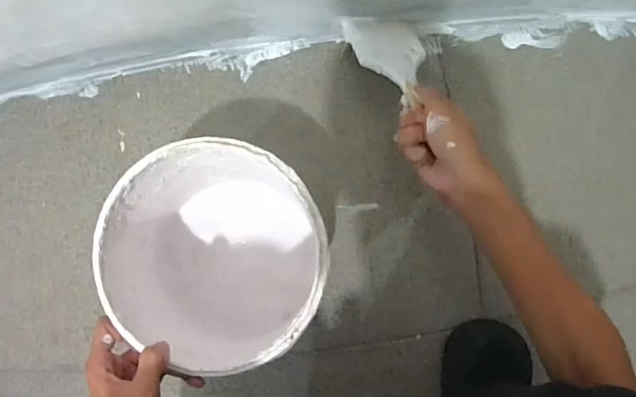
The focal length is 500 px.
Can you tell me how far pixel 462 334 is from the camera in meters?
0.54

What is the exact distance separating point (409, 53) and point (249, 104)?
0.20 metres

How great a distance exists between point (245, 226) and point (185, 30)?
0.764 feet

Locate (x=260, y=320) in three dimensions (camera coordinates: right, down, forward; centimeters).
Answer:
(-6.2, 13.6, 54.3)

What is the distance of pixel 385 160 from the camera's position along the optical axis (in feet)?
1.88

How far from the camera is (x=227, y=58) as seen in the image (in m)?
0.59

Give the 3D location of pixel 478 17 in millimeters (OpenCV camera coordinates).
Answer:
(211, -229, 595)

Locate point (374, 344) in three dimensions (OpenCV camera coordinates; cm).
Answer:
(6.6, 16.4, 54.8)

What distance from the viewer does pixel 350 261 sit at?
0.56 m

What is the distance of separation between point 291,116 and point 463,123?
22.5 centimetres

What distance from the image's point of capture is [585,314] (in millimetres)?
359

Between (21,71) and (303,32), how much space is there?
13.98 inches

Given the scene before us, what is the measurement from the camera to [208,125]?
1.903 ft

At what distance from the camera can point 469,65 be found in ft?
1.93

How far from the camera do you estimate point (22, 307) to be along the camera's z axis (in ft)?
1.81

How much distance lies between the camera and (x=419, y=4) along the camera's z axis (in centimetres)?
52.6

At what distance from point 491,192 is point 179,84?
38.5 centimetres
